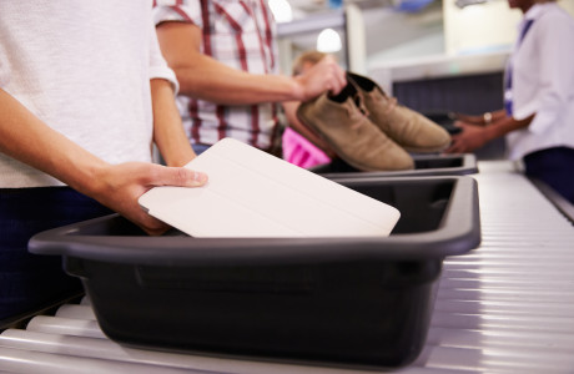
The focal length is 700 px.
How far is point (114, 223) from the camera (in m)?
0.77
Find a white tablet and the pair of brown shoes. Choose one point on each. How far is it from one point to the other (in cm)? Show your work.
White tablet: pixel (265, 201), depth ≈ 71.2 cm
Pair of brown shoes: pixel (371, 127), depth ≈ 120.3 cm
Gap in the image plane ≈ 20.5 cm
Depth gap = 120.3 - 71.2 = 49.1 cm
Total distance = √(gap in the image plane² + depth gap²) = √(20.5² + 49.1²) = 53.2 cm
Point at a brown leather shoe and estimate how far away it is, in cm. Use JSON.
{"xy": [352, 132], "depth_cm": 119.1}
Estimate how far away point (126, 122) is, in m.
0.90
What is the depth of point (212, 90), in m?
1.19
